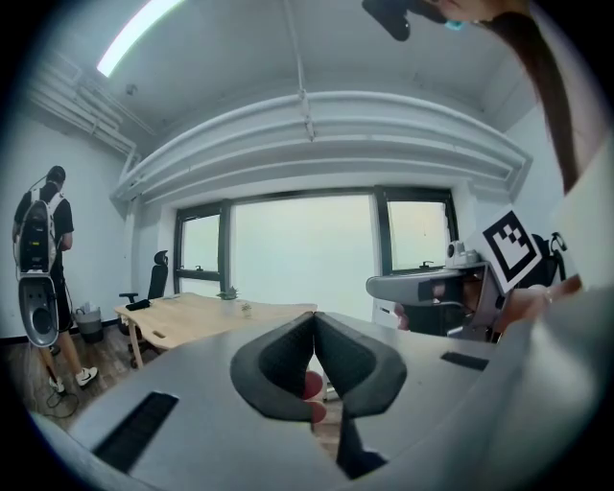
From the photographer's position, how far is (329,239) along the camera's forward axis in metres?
1.427

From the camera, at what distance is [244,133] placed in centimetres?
88.6

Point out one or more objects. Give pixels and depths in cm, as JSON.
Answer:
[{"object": "table", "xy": [191, 315], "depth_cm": 70.9}]

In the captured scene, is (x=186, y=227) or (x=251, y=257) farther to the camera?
(x=186, y=227)

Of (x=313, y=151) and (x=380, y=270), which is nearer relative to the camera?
(x=313, y=151)

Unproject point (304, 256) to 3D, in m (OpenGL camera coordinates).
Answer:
(-0.059, -0.124, -1.452)

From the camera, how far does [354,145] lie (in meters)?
1.054

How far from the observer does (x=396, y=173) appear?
1.046 metres

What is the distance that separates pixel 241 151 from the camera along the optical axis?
3.385 feet

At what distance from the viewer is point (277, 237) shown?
4.950ft

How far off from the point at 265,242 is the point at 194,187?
1074 millimetres

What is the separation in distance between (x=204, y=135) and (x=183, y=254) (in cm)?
166.7

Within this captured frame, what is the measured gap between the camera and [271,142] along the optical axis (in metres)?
0.971

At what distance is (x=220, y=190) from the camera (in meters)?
1.294

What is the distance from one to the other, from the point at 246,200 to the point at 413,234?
183.6cm

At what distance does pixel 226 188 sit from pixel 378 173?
4.613ft

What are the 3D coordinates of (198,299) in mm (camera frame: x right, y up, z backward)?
(-985, -488, -1038)

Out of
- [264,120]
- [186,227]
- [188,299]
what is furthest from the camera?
[186,227]
